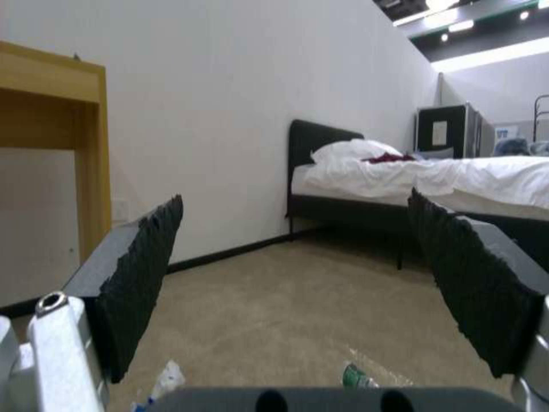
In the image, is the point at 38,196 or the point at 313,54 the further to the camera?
the point at 313,54

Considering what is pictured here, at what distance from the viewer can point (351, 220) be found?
2.09m

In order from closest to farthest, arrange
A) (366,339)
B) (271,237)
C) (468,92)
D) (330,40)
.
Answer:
(366,339) → (271,237) → (330,40) → (468,92)

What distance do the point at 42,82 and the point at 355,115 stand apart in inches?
119.85

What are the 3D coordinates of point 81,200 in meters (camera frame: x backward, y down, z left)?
(-1.233, -0.014, 0.867)

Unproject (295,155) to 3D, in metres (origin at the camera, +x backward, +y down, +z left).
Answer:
(-2.519, -0.332, -0.179)

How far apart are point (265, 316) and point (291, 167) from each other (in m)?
1.41

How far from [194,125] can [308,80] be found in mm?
1299

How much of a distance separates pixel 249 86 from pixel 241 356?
1591 mm

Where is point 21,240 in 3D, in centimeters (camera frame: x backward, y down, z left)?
(-122.8, 12.0, 113.1)

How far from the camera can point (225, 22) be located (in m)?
1.96

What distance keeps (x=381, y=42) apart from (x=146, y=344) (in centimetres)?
393.0

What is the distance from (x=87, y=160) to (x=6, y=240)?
471 mm

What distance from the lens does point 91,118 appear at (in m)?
1.08

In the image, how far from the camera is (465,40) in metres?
6.40

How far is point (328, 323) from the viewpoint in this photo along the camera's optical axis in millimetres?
1229

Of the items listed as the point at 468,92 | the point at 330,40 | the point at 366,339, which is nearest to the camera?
the point at 366,339

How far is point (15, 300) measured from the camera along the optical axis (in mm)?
1218

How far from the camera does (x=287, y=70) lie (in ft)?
8.06

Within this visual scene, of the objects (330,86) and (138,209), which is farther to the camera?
(330,86)

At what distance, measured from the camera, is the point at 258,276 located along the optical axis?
5.695 feet

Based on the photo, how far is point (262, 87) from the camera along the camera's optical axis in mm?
2248

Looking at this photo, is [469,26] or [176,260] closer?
[176,260]
